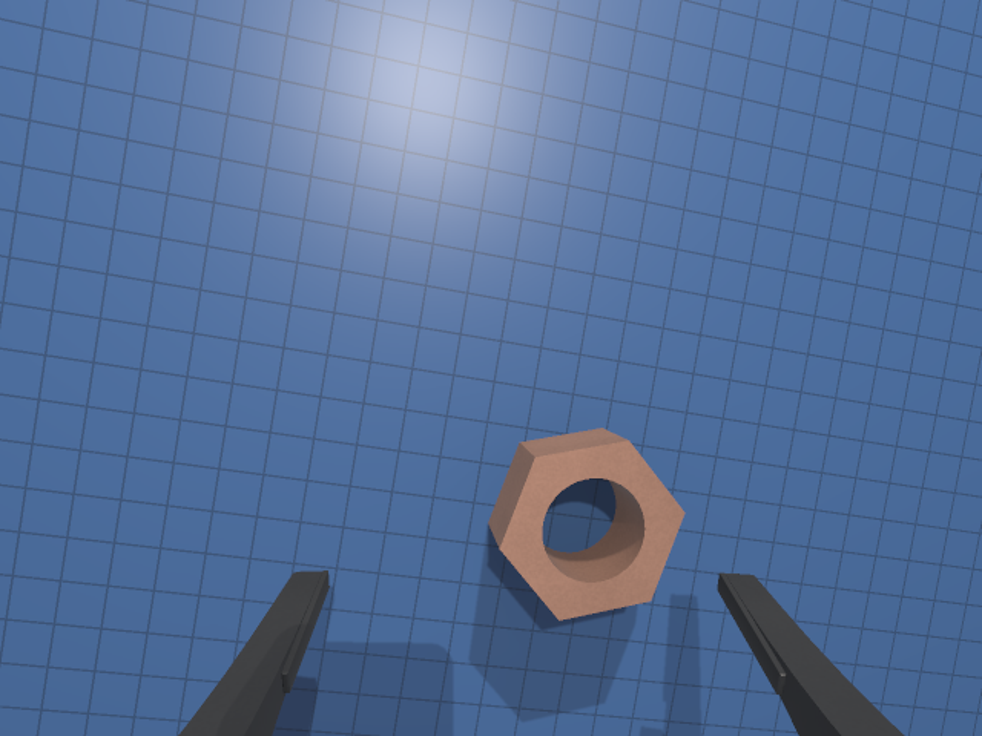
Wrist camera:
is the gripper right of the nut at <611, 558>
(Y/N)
N

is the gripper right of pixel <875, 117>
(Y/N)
N

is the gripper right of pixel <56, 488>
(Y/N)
Y

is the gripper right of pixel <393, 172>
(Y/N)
Y

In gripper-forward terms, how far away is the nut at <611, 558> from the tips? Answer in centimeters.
1.4 centimeters

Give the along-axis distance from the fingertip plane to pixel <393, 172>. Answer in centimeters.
4.2 centimeters

